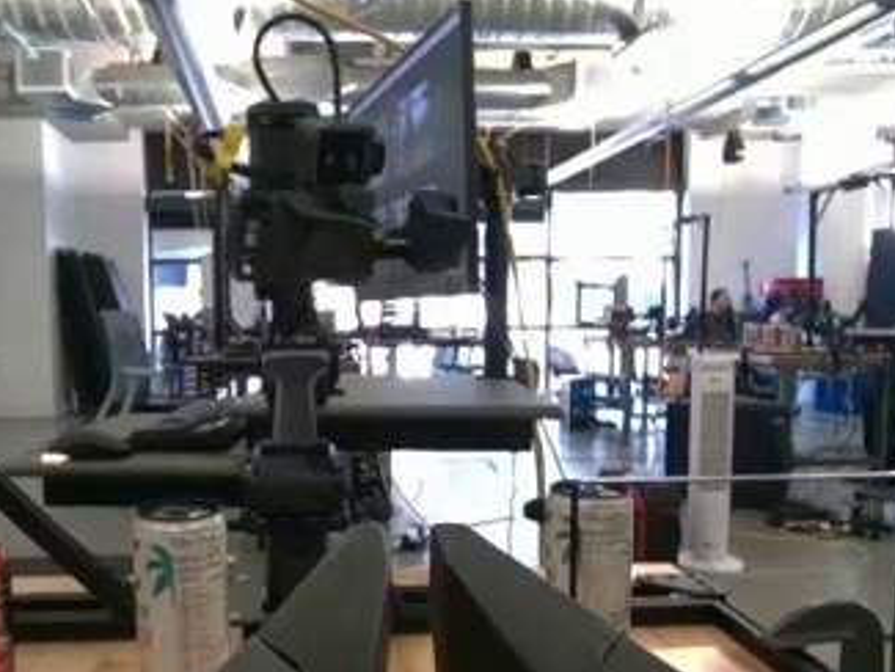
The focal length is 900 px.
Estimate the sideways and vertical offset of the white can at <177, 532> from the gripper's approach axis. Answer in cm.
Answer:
10.3 to the left; 20.3 down
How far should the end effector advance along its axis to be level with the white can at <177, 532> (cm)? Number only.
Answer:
37.6
